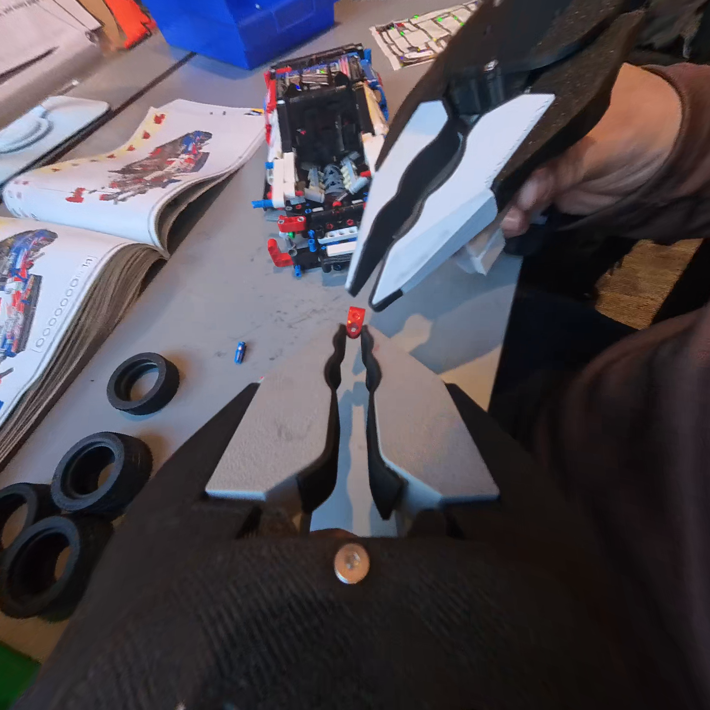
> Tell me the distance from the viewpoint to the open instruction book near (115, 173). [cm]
30.7 cm
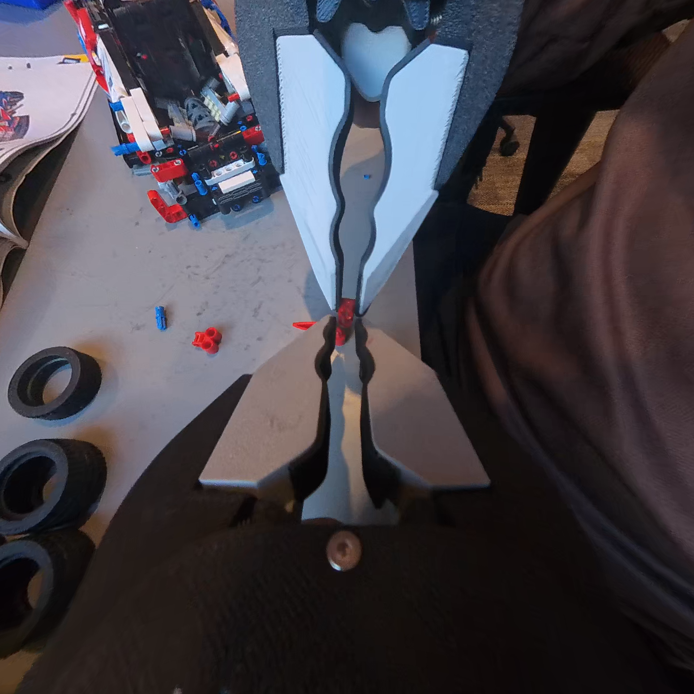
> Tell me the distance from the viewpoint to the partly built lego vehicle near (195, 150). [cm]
20.2 cm
